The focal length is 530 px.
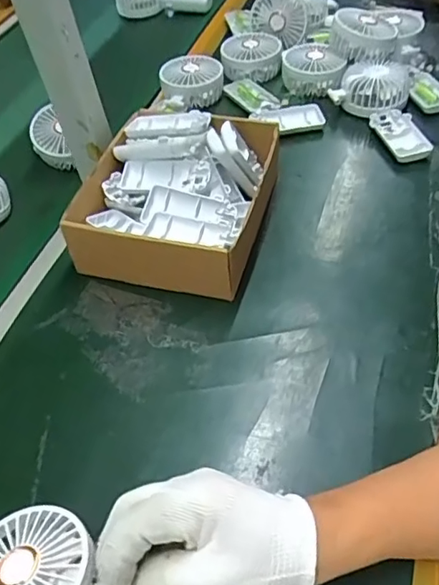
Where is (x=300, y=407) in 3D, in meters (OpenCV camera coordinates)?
(0.068, 0.097, 0.445)

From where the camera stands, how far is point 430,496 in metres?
0.343

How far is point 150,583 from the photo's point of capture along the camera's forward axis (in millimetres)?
301

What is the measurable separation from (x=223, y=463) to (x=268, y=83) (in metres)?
0.572

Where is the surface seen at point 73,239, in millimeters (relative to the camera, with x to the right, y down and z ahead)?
(-140, -50, 513)

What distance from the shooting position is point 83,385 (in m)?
0.469

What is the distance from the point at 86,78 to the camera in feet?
1.839

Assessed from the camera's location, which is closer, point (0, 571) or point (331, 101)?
point (0, 571)

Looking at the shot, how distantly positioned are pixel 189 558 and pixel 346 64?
25.59 inches

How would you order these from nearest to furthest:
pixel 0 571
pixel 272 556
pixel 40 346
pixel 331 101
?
pixel 272 556 < pixel 0 571 < pixel 40 346 < pixel 331 101

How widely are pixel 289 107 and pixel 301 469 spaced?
489mm

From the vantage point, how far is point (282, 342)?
486mm

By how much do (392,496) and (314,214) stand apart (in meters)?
0.350

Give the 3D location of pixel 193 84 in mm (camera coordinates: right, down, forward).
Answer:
(-35, -277, 721)

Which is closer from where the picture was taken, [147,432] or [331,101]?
[147,432]

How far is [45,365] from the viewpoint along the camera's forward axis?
489 millimetres

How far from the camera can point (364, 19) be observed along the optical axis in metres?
0.731

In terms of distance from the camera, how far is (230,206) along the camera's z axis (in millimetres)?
546

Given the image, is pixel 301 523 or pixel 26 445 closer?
pixel 301 523

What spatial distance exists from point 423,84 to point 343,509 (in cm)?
60.5

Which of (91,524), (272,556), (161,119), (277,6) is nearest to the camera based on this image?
(272,556)

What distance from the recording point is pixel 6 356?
50.4 centimetres

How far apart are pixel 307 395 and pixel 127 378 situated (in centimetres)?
15.8
